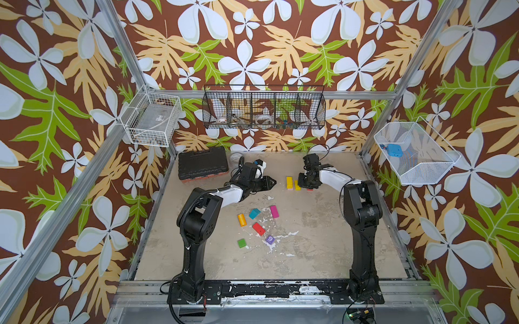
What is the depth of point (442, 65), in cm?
73.2
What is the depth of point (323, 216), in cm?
96.6
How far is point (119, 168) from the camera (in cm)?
77.5
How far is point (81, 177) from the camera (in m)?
0.59
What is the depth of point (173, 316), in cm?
69.4
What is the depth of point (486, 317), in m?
0.57
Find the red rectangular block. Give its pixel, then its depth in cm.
(256, 226), 93.1 cm
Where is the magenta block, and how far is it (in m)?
(273, 208), 0.977 m
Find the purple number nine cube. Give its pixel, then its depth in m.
(270, 239), 0.876 m
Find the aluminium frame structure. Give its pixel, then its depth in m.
(119, 311), 0.728 m
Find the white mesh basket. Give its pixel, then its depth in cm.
(418, 155), 83.0 cm
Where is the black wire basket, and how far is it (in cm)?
(237, 105), 99.8 cm
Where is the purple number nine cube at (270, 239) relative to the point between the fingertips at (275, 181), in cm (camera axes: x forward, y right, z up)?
-10.0, -2.9, -25.1
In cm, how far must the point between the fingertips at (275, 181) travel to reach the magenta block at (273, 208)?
13.2
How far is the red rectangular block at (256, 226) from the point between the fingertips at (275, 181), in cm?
23.0
